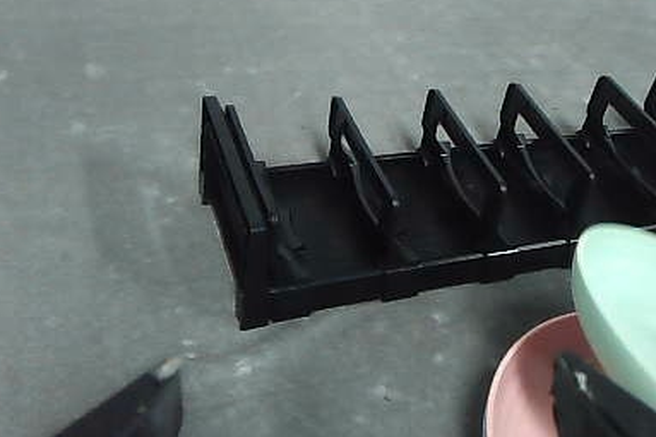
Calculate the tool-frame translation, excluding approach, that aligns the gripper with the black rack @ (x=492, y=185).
7.2 centimetres right and 8.5 centimetres down.

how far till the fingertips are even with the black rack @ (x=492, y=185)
32.8 centimetres.

